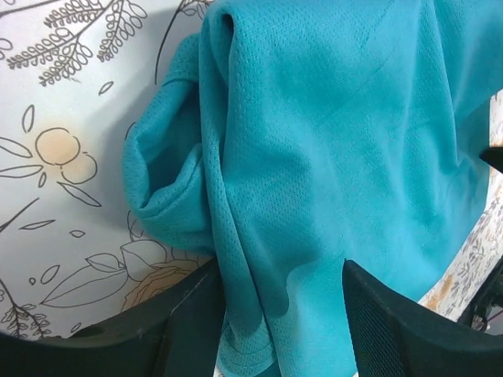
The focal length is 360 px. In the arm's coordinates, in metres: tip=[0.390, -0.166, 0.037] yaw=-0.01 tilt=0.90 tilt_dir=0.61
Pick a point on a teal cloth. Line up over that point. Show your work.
Teal cloth: pixel (309, 136)
Where the gripper would land: (282, 266)
Error right in the picture ~ 0.007 m
Error up in the picture ~ 0.052 m
Picture right, in the arm's axes = (cos(yaw), sin(yaw)) = (cos(-0.01), sin(-0.01)) = (1.000, -0.010)
Picture up, in the arm's axes = (-sin(yaw), cos(yaw)) = (0.010, 1.000)
Move = error right * picture right + error up * picture up = 0.007 * (1.000, -0.010) + 0.052 * (0.010, 1.000) = (0.008, 0.052) m
New position = tip + move = (0.390, -0.166) + (0.008, 0.052) = (0.398, -0.114) m
Length of the move = sqrt(0.008**2 + 0.052**2) = 0.053 m
Lined up before the move (within 0.02 m)? 0.053 >= 0.02, so no
